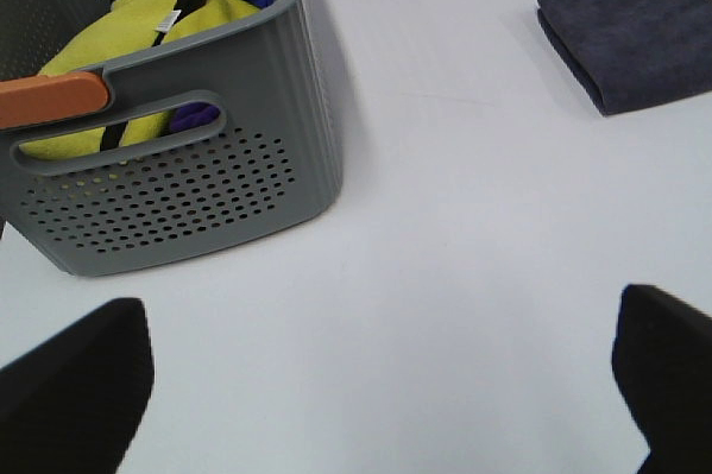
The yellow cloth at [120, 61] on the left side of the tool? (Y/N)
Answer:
Y
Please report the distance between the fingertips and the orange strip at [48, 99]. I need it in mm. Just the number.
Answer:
247
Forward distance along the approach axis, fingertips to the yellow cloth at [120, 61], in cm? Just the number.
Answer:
19.6
